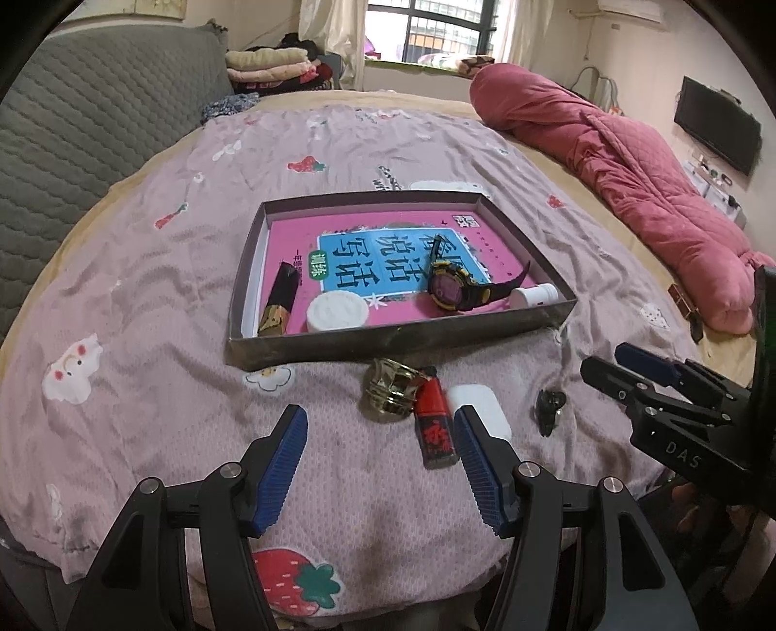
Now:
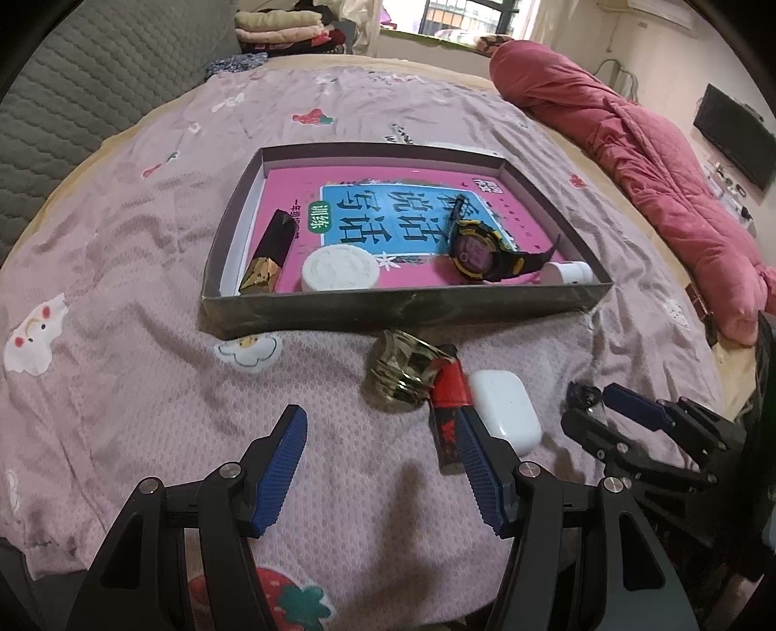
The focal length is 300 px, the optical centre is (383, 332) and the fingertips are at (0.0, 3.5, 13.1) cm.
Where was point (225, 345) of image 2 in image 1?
[250, 376]
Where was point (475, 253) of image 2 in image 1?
[448, 289]
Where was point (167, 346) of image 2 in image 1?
[200, 378]
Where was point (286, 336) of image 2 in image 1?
[297, 366]
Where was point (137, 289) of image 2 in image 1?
[167, 332]
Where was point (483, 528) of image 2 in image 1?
[463, 513]
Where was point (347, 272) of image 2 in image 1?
[343, 314]
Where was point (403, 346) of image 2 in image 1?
[388, 370]
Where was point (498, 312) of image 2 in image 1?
[472, 336]
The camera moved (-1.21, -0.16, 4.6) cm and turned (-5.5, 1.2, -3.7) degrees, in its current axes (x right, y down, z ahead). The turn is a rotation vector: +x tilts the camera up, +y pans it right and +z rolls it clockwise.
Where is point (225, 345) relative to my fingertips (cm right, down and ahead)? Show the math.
Same point in image 1: (250, 376)
Lens distortion: too large to triangulate
Depth ≈ 14.5 cm
Right of the camera ≈ -8.5 cm
Down from the camera ≈ 0.7 cm
From the fingertips = (right, down, depth) − fingertips = (-8.5, 0.7, 14.5) − (0.0, 3.5, 13.1) = (-8.5, -2.8, 1.4) cm
Between the fingers? no
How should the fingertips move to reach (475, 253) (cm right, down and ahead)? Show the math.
Same point in image 1: (448, 289)
Lens distortion: too large to triangulate
Depth ≈ 19.7 cm
Right of the camera ≈ 6.4 cm
Down from the camera ≈ -5.5 cm
From the fingertips = (right, down, depth) − fingertips = (6.4, -5.5, 19.7) − (0.0, 3.5, 13.1) = (6.4, -9.0, 6.6) cm
Between the fingers? no
